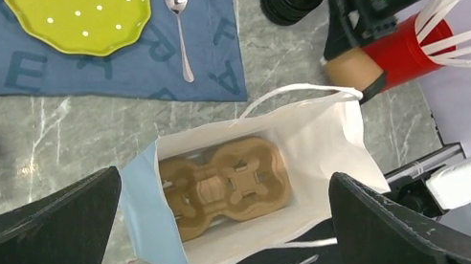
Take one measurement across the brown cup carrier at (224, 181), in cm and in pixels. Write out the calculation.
Actual span: about 9.6 cm
Edge pixels: (215, 153), (238, 220)
Span in pixels = sqrt((238 - 215)^2 + (220 - 153)^2) = 71 px
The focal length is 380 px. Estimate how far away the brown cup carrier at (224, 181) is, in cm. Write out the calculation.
Depth = focal length * actual span / span in pixels = 380 * 9.6 / 71 = 51.4 cm
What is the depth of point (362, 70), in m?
0.61
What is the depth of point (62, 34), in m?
0.52
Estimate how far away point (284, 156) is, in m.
0.52
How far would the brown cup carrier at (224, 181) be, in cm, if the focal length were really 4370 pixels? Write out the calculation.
Depth = focal length * actual span / span in pixels = 4370 * 9.6 / 71 = 590.9 cm
